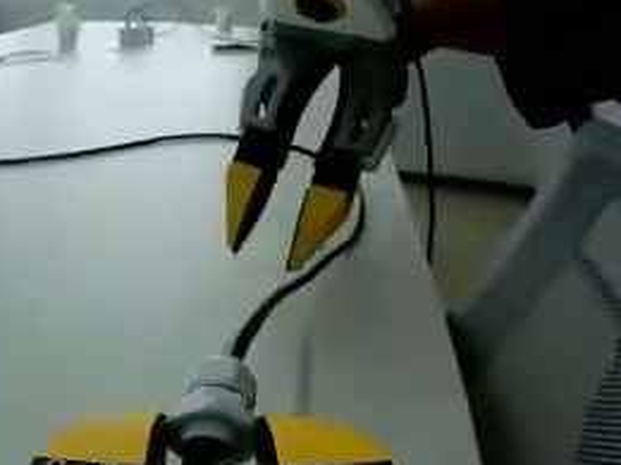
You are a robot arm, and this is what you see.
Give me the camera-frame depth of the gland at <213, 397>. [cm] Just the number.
11.8

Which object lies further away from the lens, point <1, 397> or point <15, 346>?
point <15, 346>

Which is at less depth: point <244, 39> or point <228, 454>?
point <228, 454>

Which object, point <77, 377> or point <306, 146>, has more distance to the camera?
point <306, 146>

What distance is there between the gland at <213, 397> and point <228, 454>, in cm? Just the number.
1.5

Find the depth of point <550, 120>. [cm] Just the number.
36.8

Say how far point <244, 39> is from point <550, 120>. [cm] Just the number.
124.3

